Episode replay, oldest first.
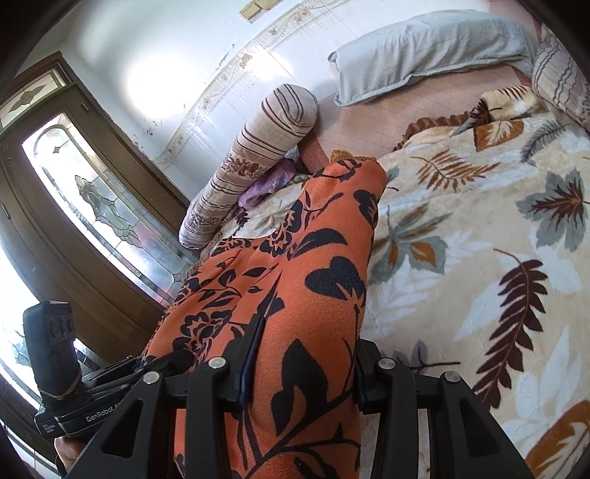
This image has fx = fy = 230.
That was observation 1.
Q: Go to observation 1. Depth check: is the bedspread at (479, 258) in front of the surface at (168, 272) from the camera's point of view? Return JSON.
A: {"estimate": true}
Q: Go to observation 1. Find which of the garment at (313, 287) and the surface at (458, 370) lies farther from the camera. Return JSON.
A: {"estimate": "surface at (458, 370)"}
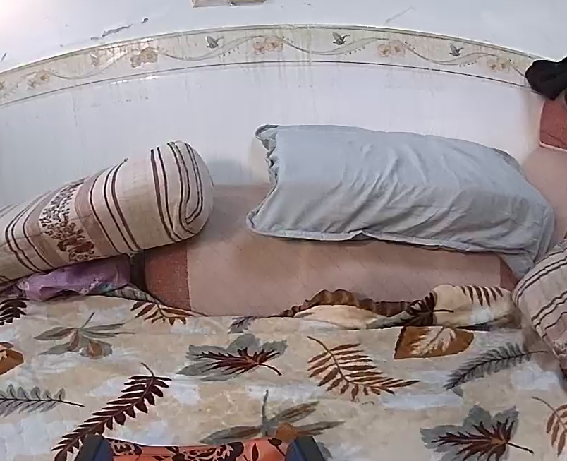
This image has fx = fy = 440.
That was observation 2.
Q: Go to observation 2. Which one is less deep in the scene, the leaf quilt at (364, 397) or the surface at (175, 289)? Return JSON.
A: {"estimate": "leaf quilt at (364, 397)"}
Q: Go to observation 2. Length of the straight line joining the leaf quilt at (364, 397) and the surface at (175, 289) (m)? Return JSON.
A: {"estimate_m": 0.423}
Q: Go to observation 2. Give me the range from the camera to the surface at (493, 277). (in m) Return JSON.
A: {"estimate_m": 0.797}
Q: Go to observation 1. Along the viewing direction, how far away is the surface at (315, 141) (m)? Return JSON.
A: {"estimate_m": 0.581}
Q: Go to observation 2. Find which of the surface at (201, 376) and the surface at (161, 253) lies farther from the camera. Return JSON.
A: {"estimate": "surface at (161, 253)"}
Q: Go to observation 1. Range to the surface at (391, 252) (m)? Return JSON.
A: {"estimate_m": 0.296}
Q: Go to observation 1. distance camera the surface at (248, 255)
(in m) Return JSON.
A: {"estimate_m": 0.241}
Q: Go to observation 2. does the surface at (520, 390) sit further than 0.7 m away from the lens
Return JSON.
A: {"estimate": false}
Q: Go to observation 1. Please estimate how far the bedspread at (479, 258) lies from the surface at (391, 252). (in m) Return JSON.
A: {"estimate_m": 0.125}
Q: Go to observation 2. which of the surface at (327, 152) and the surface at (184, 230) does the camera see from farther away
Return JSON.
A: {"estimate": "surface at (327, 152)"}
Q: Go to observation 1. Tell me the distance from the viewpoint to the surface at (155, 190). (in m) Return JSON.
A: {"estimate_m": 1.073}
